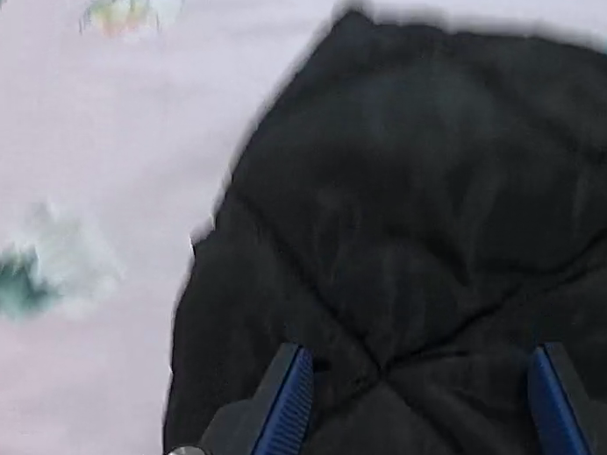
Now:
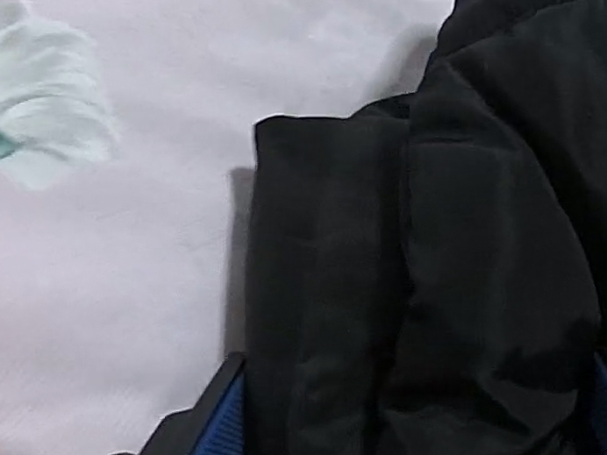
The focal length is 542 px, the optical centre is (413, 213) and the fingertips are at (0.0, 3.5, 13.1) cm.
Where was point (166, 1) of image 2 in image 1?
[137, 178]
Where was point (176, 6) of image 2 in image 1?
[148, 175]
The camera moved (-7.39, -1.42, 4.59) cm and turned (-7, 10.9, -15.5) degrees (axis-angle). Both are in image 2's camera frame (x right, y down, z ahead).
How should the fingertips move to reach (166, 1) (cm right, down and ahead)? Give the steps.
Match in image 1: (137, 178)
Lens distortion: large, but it has little effect on this depth
With the camera's turn undone = (137, 178) rotated by (7, -10.9, 15.5) degrees = (16, 3)
Parallax in x = 16 - 166 = -150 px
Pixels from centre = 16 - 413 = -397 px
Depth = (focal length × move right - pixels from centre × move ahead) / parallax = (542 × (-7.39) - (-397) × 4.59) / (-150) = (-4005.38 - (-1822.23)) / (-150) = -2183.15 / (-150) = 14.6 cm
Right of the camera ≈ -7.7 cm
Down from the camera ≈ -6.6 cm
Offset = (right, down, depth) - fingertips = (-7.7, -6.6, 14.6) - (0.0, 3.5, 13.1) = (-7.7, -10.1, 1.5) cm
Would the fingertips close on that exact spot? no
